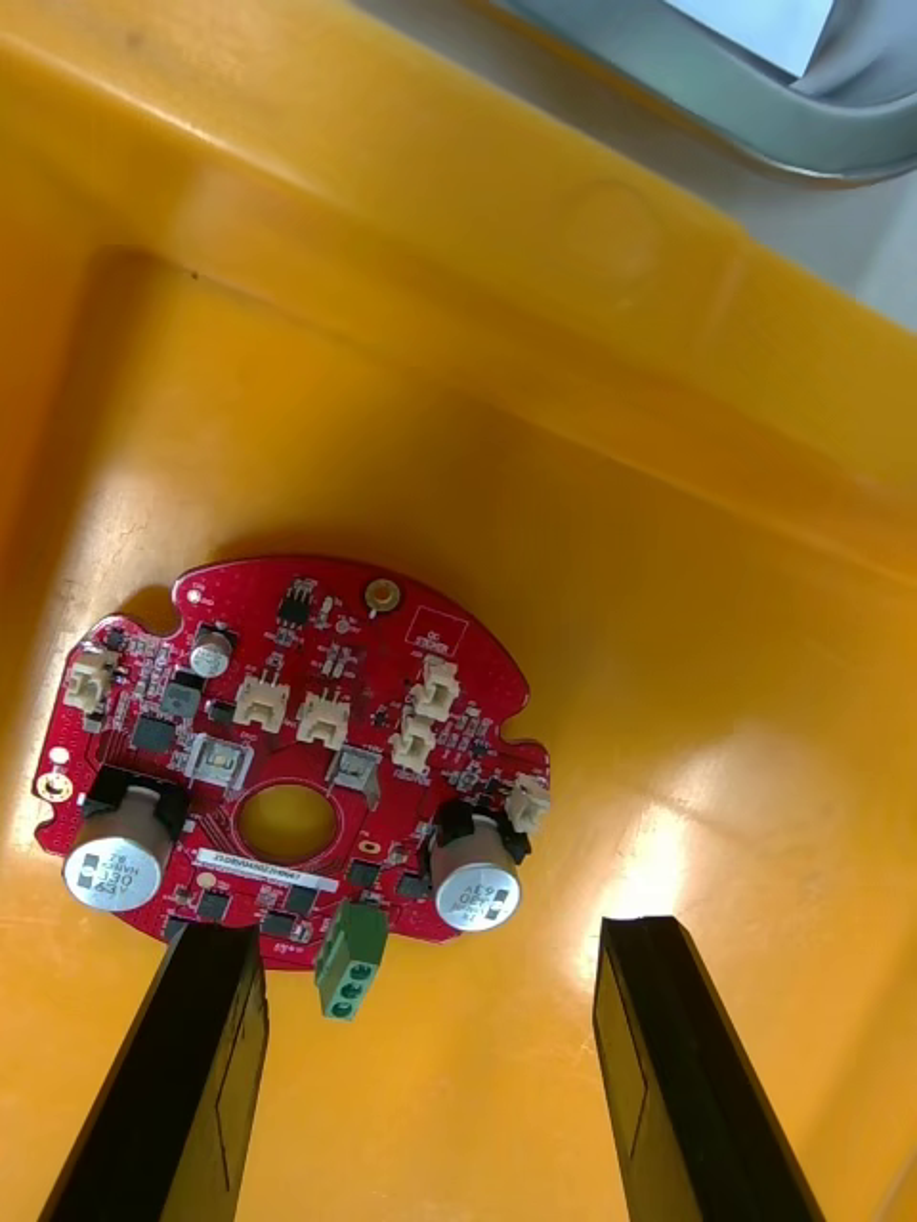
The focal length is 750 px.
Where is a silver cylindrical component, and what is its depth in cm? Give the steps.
Pixel: (123, 860)
Opposite edges: (80, 829), (163, 868)
Span in pixels = sqrt((163 - 80)^2 + (868 - 829)^2) = 92 px
Physical span: about 1.5 cm
Distance = focal length * physical span / span in pixels = 750 * 1.5 / 92 = 12.2 cm
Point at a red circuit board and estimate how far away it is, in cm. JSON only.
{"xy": [342, 646], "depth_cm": 12.9}
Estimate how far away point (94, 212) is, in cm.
10.8
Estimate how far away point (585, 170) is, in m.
0.071
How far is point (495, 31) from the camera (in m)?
0.125
